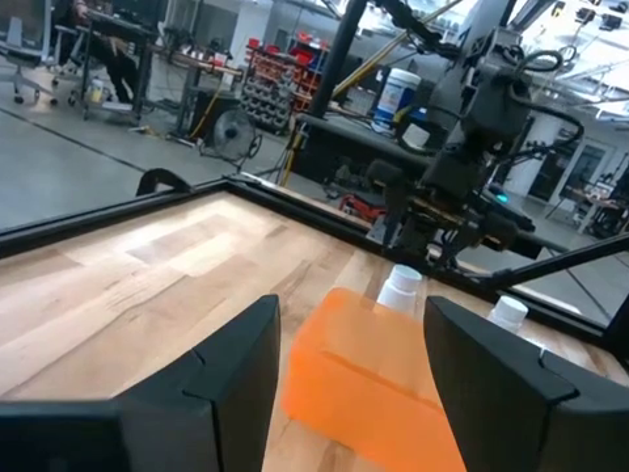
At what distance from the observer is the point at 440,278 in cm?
69.6

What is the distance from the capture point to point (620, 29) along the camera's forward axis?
378.6cm

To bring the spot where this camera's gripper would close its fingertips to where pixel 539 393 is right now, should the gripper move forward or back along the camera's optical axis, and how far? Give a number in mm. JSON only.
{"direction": "back", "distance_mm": 49}

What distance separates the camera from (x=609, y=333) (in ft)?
2.131

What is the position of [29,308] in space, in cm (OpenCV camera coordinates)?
(-23.7, 6.0, 34.9)

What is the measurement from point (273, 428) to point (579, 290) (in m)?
3.363

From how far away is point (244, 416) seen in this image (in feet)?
0.238

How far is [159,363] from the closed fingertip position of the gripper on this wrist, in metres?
0.279

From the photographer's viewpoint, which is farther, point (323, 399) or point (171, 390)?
point (323, 399)

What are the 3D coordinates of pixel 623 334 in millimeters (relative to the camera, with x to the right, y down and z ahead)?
(471, 151, 638)

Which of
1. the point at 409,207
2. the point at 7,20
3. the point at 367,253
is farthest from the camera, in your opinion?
the point at 7,20

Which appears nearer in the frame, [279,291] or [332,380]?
[332,380]

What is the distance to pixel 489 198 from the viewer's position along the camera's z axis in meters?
0.508

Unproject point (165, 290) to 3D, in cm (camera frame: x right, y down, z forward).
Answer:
(-15.3, 5.6, 43.4)

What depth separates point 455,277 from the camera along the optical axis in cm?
69.0

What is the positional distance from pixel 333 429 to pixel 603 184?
15.052 ft

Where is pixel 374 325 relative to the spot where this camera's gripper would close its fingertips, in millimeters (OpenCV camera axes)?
(47, 66, 299)

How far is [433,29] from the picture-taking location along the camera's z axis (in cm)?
110.5

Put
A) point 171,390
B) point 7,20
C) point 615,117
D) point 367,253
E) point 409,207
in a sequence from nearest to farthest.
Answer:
point 171,390 < point 409,207 < point 367,253 < point 7,20 < point 615,117

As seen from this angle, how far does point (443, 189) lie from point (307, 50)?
3573mm

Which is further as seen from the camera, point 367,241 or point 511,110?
point 367,241

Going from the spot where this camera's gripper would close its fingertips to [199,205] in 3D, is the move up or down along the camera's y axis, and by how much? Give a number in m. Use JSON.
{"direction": "up", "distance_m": 0.069}

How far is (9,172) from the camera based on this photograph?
228.4cm

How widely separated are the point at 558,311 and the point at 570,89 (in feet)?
13.935

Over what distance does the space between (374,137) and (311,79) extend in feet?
9.154

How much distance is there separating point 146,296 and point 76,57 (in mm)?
3848

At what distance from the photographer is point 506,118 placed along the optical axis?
0.428 meters
